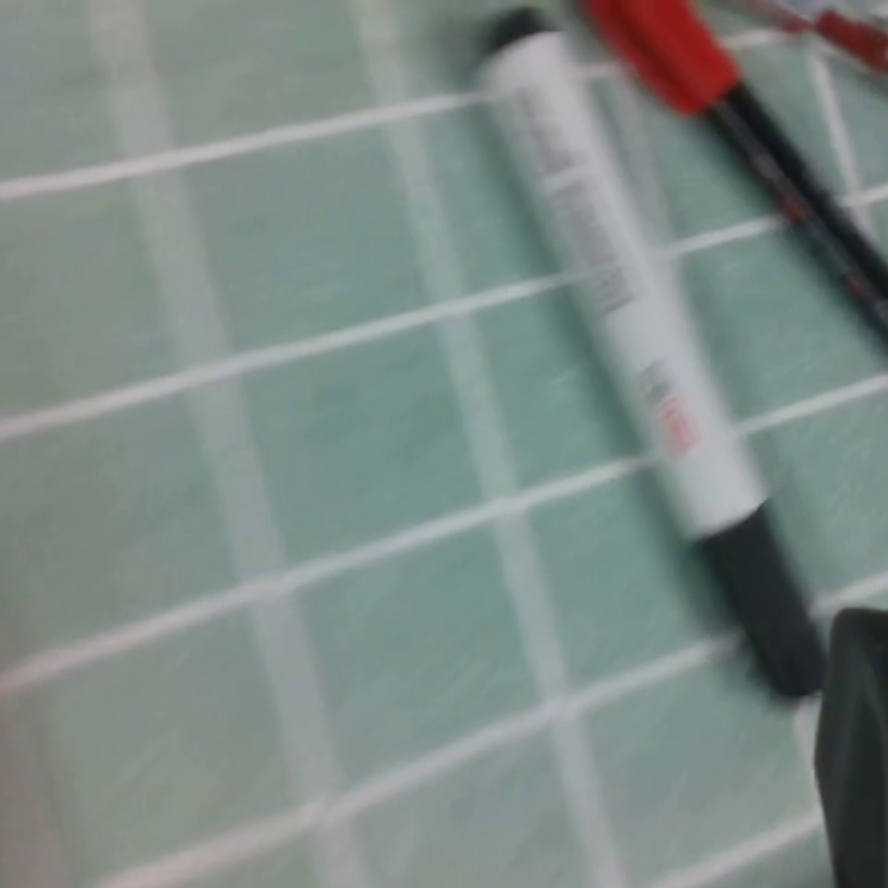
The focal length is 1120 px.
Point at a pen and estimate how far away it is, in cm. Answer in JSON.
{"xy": [628, 296], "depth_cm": 21.2}
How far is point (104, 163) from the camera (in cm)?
20.1
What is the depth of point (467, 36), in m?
0.223
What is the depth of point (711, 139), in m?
0.233
